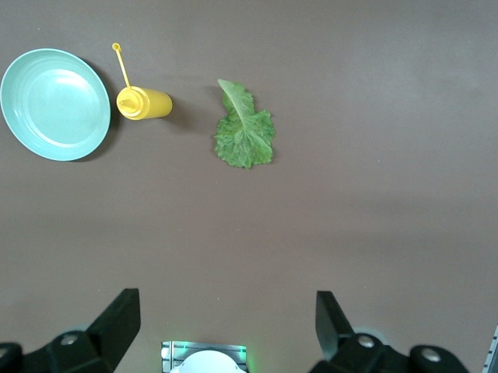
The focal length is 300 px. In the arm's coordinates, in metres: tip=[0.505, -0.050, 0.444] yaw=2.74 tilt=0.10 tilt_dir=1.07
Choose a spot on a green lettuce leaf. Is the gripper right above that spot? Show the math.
Green lettuce leaf: at (244, 135)
Spot straight below the gripper: (245, 170)
Error right in the picture ≈ 0.000 m
Error up in the picture ≈ 0.069 m
Picture right, in the arm's axes = (cos(yaw), sin(yaw)) = (cos(2.74), sin(2.74)) = (-0.920, 0.391)
Picture up, in the arm's axes = (-sin(yaw), cos(yaw)) = (-0.391, -0.920)
Move = error right · picture right + error up · picture up = 0.000 · (-0.920, 0.391) + 0.069 · (-0.391, -0.920) = (-0.027, -0.063) m
New position = tip + move = (0.505, -0.050) + (-0.027, -0.063) = (0.478, -0.113) m
Length of the move = √((-0.027)² + (-0.063)²) = 0.069 m
Lined up (within 0.02 m)? 0.069 ≥ 0.02, so no
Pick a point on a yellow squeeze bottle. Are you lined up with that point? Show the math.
Yellow squeeze bottle: at (137, 102)
Spot straight below the gripper: (245, 170)
Error right in the picture ≈ -0.147 m
Error up in the picture ≈ 0.122 m
Picture right, in the arm's axes = (cos(yaw), sin(yaw)) = (cos(2.74), sin(2.74)) = (-0.920, 0.391)
Picture up, in the arm's axes = (-sin(yaw), cos(yaw)) = (-0.391, -0.920)
Move = error right · picture right + error up · picture up = -0.147 · (-0.920, 0.391) + 0.122 · (-0.391, -0.920) = (0.088, -0.170) m
New position = tip + move = (0.505, -0.050) + (0.088, -0.170) = (0.593, -0.220) m
Length of the move = √(0.088² + (-0.170)²) = 0.191 m
Lined up (within 0.02 m)? 0.191 ≥ 0.02, so no
